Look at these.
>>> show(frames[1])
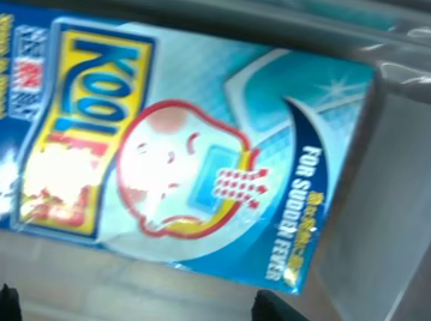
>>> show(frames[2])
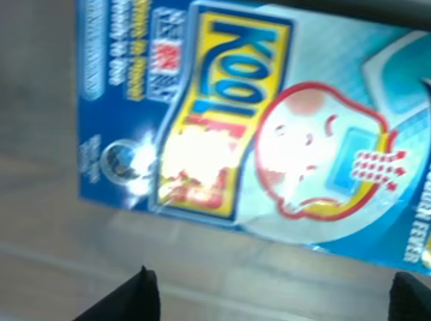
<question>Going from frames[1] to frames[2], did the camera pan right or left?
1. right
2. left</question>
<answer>2. left</answer>
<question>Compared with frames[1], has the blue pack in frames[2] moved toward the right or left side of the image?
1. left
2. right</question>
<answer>2. right</answer>
